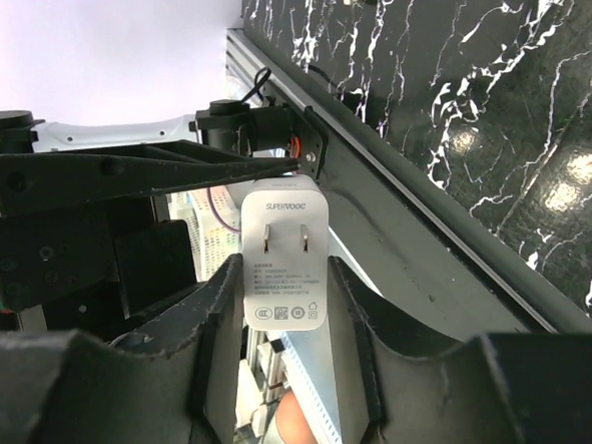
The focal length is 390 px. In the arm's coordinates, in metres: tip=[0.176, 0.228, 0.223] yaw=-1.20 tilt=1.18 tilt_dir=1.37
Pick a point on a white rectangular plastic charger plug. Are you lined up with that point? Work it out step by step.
White rectangular plastic charger plug: at (284, 299)
Spot straight below the gripper: (286, 258)
Error right in the image ≈ 0.006 m
Error up in the image ≈ -0.012 m
Image right, in the arm's axes = (cos(yaw), sin(yaw)) = (cos(-1.20), sin(-1.20)) = (0.362, -0.932)
Image up, in the arm's axes = (-sin(yaw), cos(yaw)) = (0.932, 0.362)
Move = error right * image right + error up * image up = 0.006 * (0.362, -0.932) + (-0.012) * (0.932, 0.362) = (-0.009, -0.010) m
New position = tip + move = (0.176, 0.228) + (-0.009, -0.010) = (0.167, 0.218) m
Length of the move = sqrt((-0.009)^2 + (-0.010)^2) = 0.013 m
Lined up (within 0.02 m)? 0.013 < 0.02, so yes
